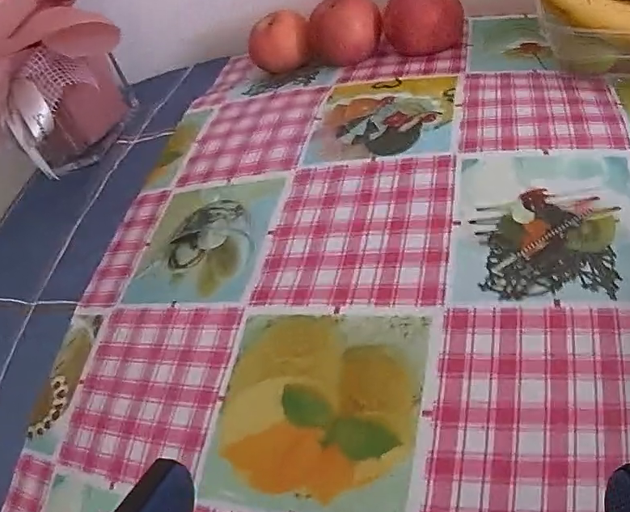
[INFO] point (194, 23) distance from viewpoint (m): 0.588
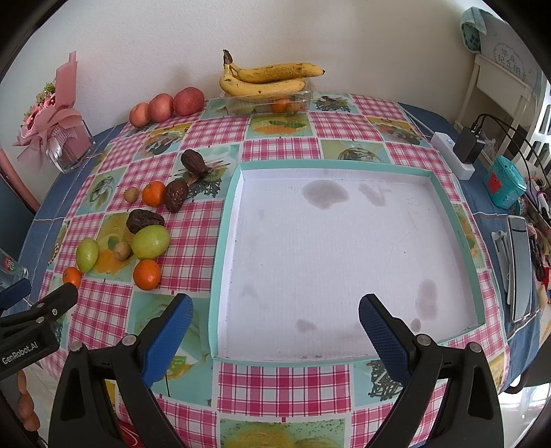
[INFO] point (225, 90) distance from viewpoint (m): 0.332
